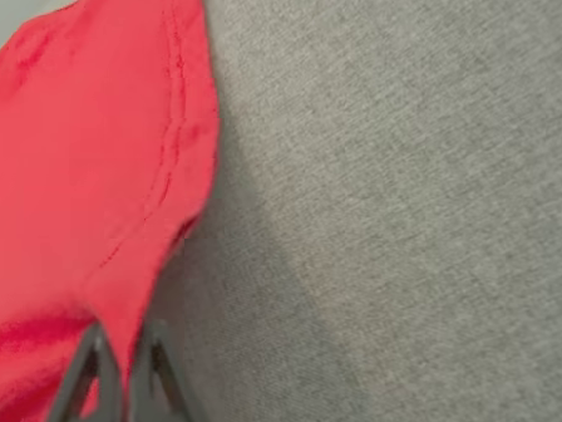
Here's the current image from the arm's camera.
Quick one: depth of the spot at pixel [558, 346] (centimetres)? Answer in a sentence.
The distance between the lens and the spot at pixel [558, 346] is 13.7 centimetres.
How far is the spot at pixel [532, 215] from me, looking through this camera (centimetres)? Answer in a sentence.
The camera sees the spot at pixel [532, 215] at a depth of 15.1 centimetres.
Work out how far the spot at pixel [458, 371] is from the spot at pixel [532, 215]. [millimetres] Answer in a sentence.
The spot at pixel [458, 371] and the spot at pixel [532, 215] are 37 millimetres apart.
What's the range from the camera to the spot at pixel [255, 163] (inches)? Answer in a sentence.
The spot at pixel [255, 163] lies at roughly 7.7 inches from the camera.
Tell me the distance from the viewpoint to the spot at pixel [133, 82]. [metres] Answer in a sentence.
The z-distance from the camera to the spot at pixel [133, 82] is 0.240 metres.
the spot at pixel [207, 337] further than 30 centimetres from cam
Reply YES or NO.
NO
